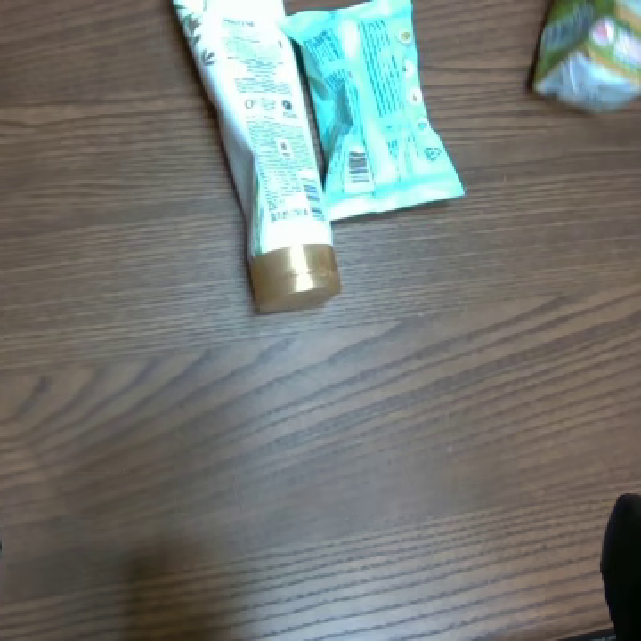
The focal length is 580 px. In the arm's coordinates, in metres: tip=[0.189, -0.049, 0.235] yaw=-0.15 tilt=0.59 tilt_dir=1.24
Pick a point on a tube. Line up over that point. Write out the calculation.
Tube: at (239, 43)
Spot straight below the gripper: (238, 428)
Error right in the image ≈ -0.005 m
Error up in the image ≈ 0.219 m
Image right, in the arm's axes = (cos(yaw), sin(yaw)) = (cos(-0.15), sin(-0.15)) = (0.989, -0.149)
Image up, in the arm's axes = (-sin(yaw), cos(yaw)) = (0.149, 0.989)
Move = error right × image right + error up × image up = -0.005 × (0.989, -0.149) + 0.219 × (0.149, 0.989) = (0.028, 0.217) m
Target = tip + move = (0.189, -0.049) + (0.028, 0.217) = (0.217, 0.168) m
Length of the move = √(0.028² + 0.217²) = 0.219 m
Lined up before moving (within 0.02 m)? 0.219 ≥ 0.02, so no
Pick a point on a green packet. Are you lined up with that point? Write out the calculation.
Green packet: at (602, 32)
Spot straight below the gripper: (238, 428)
Error right in the image ≈ 0.206 m
Error up in the image ≈ 0.231 m
Image right, in the arm's axes = (cos(yaw), sin(yaw)) = (cos(-0.15), sin(-0.15)) = (0.989, -0.149)
Image up, in the arm's axes = (-sin(yaw), cos(yaw)) = (0.149, 0.989)
Move = error right × image right + error up × image up = 0.206 × (0.989, -0.149) + 0.231 × (0.149, 0.989) = (0.238, 0.198) m
Target = tip + move = (0.189, -0.049) + (0.238, 0.198) = (0.427, 0.149) m
Length of the move = √(0.238² + 0.198²) = 0.310 m
Lined up (within 0.02 m)? 0.310 ≥ 0.02, so no
